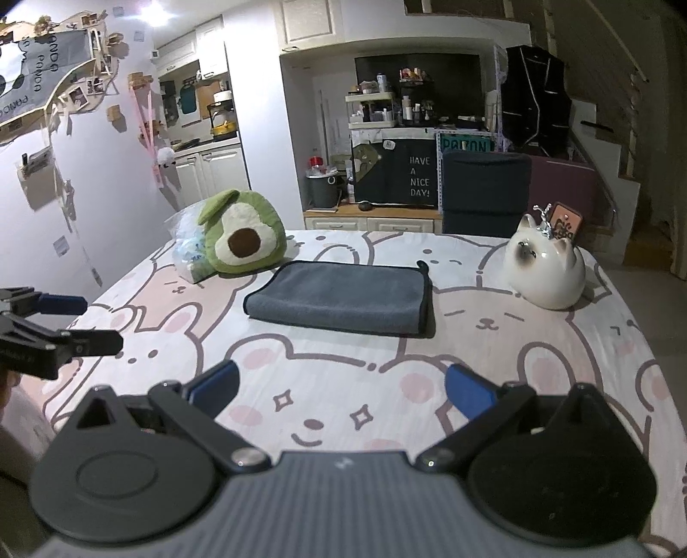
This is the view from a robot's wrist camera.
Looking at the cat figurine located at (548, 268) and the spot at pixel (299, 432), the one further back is the cat figurine located at (548, 268).
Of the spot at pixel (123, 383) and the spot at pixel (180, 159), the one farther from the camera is the spot at pixel (180, 159).
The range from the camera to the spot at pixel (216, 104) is 218.5 centimetres.
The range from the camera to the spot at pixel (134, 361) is 46.8 centimetres.
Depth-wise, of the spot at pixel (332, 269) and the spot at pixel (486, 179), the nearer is the spot at pixel (332, 269).
